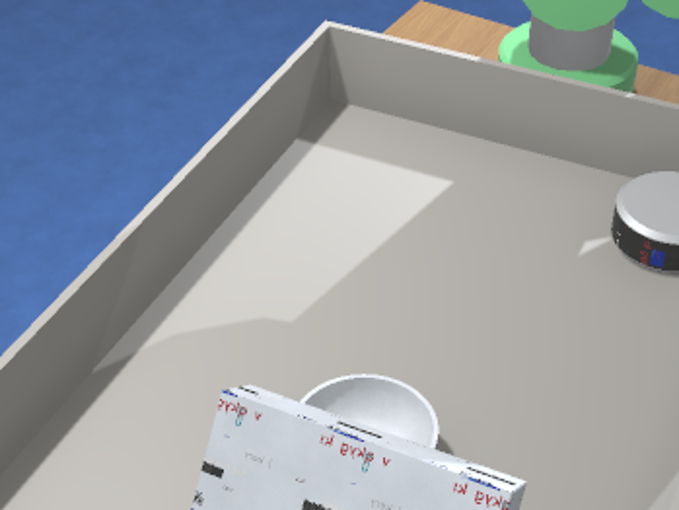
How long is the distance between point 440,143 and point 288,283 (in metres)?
0.21

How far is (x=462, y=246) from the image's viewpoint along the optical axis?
3.075 feet

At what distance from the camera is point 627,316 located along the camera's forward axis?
87.6 centimetres

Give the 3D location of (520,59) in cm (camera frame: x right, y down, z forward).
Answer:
(15.5, -16.7, 107.5)

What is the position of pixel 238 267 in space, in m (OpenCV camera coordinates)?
(-0.074, 0.009, 0.923)

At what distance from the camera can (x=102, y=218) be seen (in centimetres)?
204.7

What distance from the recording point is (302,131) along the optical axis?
3.457 ft

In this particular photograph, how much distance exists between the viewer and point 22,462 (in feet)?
2.57

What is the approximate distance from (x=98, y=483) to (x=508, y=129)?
454mm

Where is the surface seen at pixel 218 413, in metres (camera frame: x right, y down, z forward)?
(-0.067, 0.089, 0.698)

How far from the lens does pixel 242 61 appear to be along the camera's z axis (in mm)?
2409

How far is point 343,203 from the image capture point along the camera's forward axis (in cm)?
97.9

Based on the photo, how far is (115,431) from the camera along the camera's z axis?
2.633 feet

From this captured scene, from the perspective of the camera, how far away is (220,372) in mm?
841
